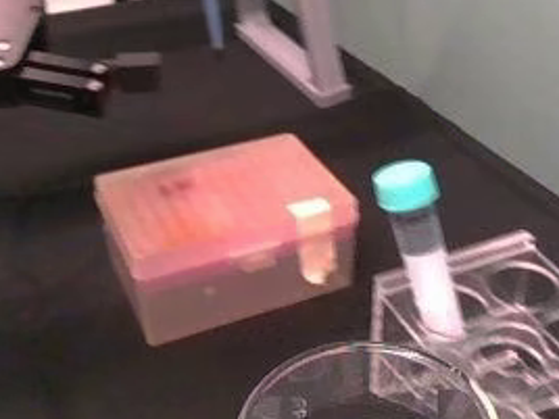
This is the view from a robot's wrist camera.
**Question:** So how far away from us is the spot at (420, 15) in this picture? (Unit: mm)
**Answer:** roughly 1076 mm

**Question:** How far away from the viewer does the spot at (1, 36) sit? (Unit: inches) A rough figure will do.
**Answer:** roughly 14 in

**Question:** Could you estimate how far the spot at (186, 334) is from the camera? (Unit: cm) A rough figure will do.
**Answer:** roughly 42 cm

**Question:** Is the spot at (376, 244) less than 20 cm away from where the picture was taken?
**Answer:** no

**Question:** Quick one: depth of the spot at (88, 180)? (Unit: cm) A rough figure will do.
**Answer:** roughly 54 cm

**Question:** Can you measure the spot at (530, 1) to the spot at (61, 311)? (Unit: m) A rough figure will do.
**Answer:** roughly 0.65 m

